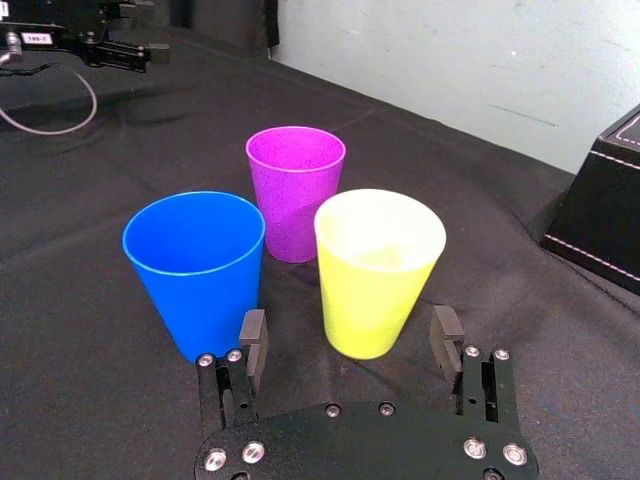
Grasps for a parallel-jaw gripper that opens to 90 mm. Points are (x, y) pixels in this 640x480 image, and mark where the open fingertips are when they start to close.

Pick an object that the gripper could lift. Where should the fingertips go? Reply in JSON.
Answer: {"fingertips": [[293, 255], [453, 285]]}

